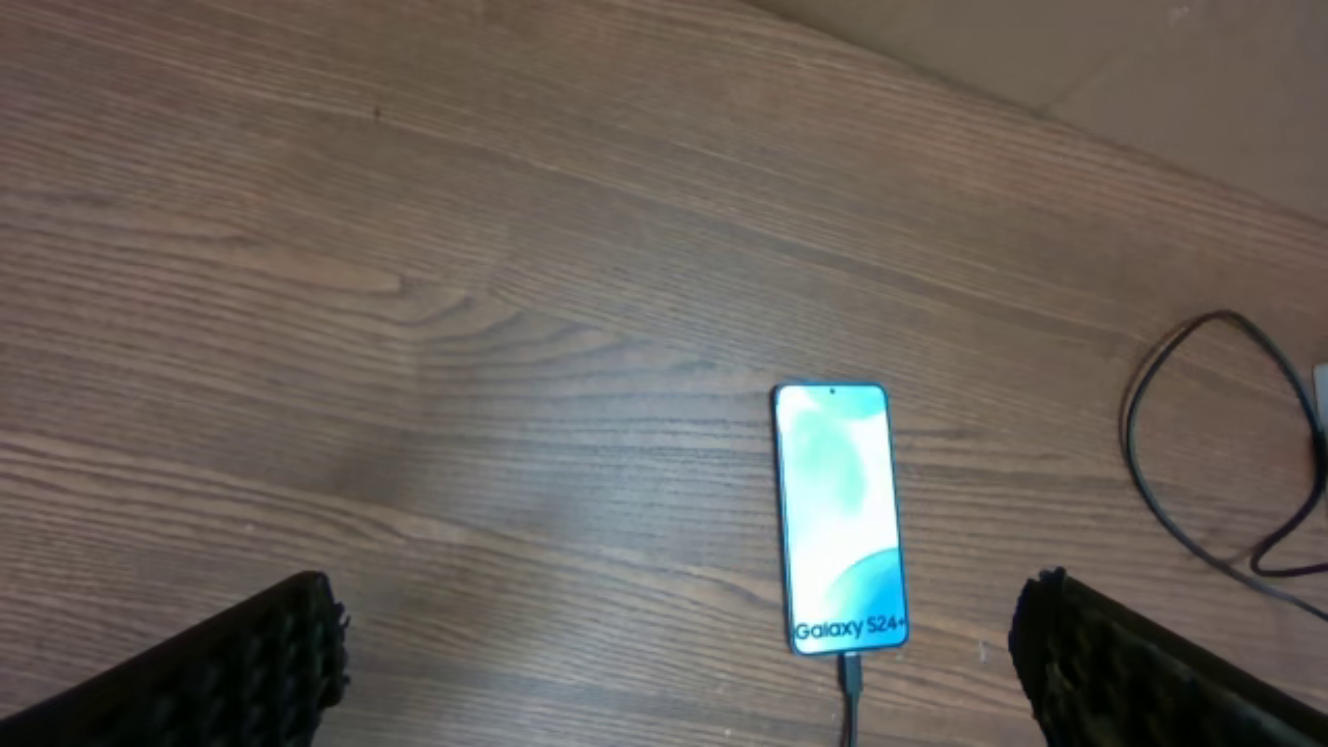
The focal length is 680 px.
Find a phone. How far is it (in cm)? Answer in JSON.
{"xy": [845, 594], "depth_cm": 39.5}
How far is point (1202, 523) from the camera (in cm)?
47.9
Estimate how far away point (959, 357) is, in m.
0.454
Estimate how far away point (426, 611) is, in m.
0.347
